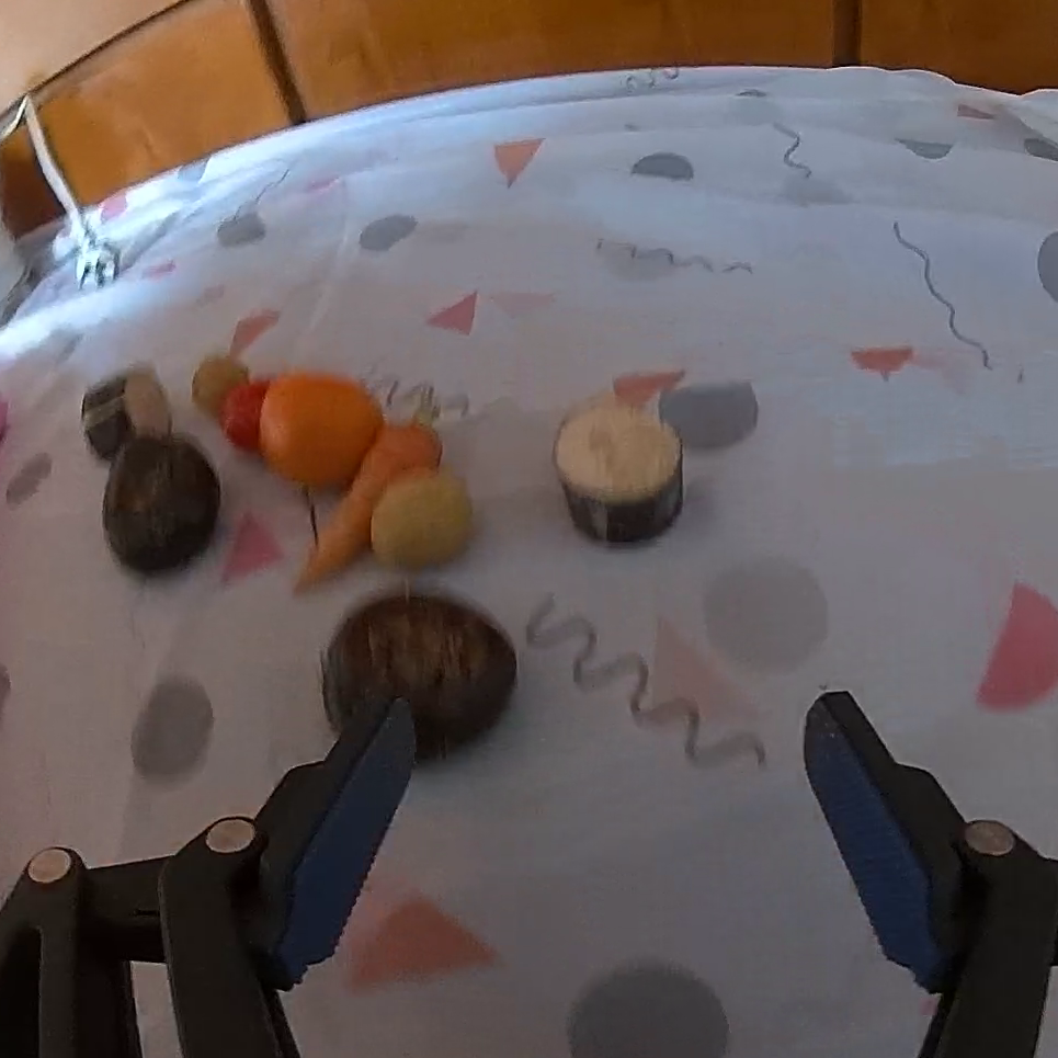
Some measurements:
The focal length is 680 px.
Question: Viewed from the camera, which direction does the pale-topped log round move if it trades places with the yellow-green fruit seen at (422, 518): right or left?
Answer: left

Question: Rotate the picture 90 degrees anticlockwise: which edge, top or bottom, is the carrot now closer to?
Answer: bottom

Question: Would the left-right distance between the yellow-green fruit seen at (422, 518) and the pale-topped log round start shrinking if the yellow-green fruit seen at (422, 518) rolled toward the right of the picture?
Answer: yes

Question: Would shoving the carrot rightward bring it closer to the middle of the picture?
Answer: yes

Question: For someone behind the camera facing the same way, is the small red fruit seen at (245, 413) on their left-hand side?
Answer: yes

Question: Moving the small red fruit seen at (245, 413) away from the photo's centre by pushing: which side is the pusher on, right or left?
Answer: right

